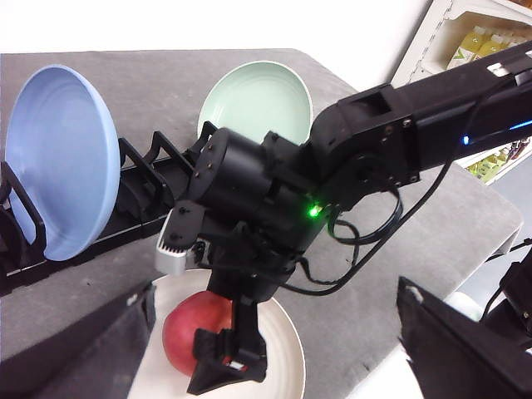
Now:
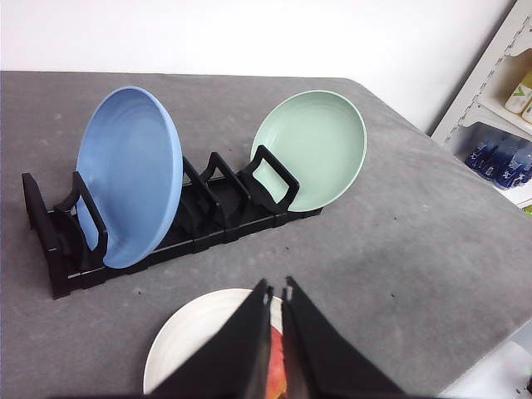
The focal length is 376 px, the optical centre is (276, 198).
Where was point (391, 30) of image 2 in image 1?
out of view
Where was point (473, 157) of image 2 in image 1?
hidden
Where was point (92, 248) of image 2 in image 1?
[31, 242]
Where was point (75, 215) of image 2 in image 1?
[9, 209]
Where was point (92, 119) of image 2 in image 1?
[16, 104]
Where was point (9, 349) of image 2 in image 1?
out of view
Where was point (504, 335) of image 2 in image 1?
[452, 287]
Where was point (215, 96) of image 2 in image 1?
[156, 73]
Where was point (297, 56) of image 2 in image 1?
[239, 27]
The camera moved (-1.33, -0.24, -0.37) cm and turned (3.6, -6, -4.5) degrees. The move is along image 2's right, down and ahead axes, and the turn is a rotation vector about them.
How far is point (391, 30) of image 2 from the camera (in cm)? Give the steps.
Match in image 1: out of view, so can't triangulate
Estimated depth ≈ 114.6 cm
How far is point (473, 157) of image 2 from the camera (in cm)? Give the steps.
Match in image 1: hidden, so can't triangulate
Estimated depth ≈ 173.0 cm
